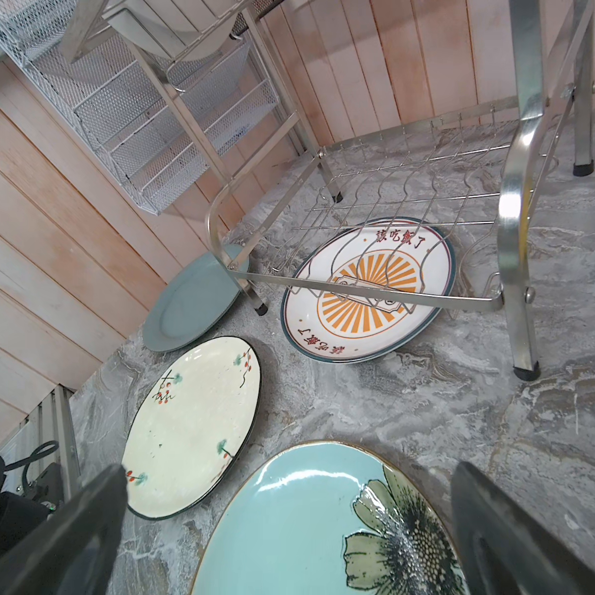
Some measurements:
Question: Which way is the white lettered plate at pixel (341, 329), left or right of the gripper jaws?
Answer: right

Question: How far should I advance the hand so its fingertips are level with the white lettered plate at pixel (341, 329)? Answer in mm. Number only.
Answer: 259

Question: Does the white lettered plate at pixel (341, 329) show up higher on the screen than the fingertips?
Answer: yes

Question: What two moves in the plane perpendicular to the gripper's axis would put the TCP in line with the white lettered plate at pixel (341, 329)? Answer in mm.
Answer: right: 55 / down: 115

